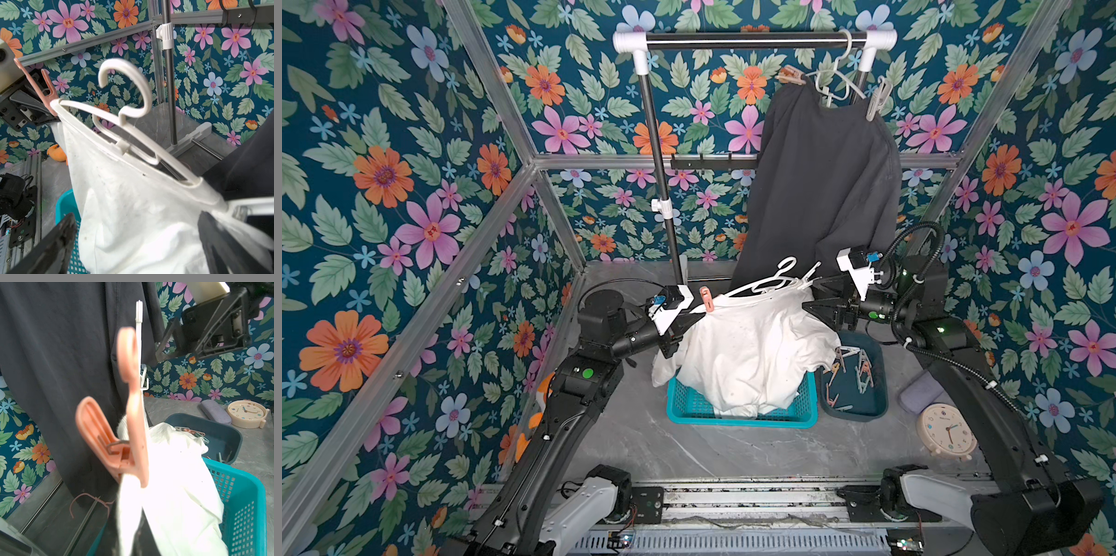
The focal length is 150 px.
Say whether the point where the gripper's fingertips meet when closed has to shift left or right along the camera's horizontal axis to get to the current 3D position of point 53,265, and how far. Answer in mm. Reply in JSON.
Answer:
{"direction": "left", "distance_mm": 39}

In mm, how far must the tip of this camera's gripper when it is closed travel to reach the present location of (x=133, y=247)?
209

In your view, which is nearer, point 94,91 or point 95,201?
point 95,201

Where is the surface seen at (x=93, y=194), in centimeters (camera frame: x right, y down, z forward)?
(-8.6, 10.7, 30.7)

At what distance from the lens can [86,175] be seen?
282mm

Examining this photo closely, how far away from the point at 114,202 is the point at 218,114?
21.81 inches

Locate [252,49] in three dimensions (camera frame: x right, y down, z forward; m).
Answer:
(0.312, -0.223, 0.421)

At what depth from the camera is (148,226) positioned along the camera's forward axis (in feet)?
0.798

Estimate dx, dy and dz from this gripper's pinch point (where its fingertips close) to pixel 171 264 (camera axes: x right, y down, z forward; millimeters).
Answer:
(54, 132, 144)

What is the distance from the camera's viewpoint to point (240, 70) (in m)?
0.472

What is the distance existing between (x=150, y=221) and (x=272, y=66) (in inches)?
18.08

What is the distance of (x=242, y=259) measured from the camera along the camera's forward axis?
0.065m

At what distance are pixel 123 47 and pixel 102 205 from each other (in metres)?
0.696

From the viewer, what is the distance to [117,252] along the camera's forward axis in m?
0.273

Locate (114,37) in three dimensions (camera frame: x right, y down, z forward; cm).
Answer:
(-9.8, -40.6, 66.0)

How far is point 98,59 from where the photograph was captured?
2.324 ft

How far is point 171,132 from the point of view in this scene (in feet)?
1.725

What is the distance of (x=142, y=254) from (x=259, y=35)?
53.7 centimetres

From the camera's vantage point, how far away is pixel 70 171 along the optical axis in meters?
0.292

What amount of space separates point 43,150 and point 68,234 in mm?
844

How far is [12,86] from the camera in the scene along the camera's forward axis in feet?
0.806

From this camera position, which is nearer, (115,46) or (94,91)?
(115,46)

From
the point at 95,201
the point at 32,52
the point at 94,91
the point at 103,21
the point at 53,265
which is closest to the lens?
the point at 53,265

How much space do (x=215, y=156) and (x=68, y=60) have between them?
0.691 meters

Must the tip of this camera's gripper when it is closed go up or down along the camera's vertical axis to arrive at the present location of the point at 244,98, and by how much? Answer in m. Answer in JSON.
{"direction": "up", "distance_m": 0.165}

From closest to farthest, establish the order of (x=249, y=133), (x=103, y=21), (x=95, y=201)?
(x=95, y=201)
(x=249, y=133)
(x=103, y=21)
